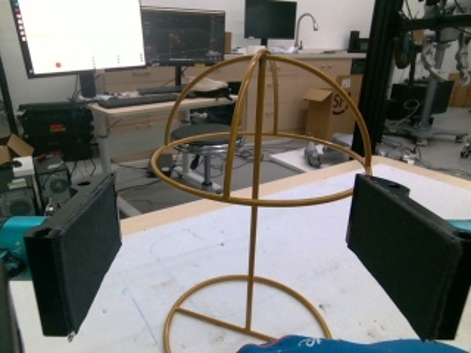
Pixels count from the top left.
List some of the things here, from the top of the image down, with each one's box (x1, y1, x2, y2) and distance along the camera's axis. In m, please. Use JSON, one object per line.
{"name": "computer monitor", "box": [10, 0, 146, 96], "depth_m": 1.552}
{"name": "computer monitor", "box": [141, 6, 225, 66], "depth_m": 1.900}
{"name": "cardboard box", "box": [224, 32, 233, 54], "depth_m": 2.772}
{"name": "cardboard box", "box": [303, 75, 362, 140], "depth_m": 2.986}
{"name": "wooden desk", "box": [88, 99, 233, 171], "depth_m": 1.487}
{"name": "black round stool", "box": [171, 124, 244, 190], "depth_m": 1.254}
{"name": "black power supply", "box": [147, 153, 174, 178], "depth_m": 2.583}

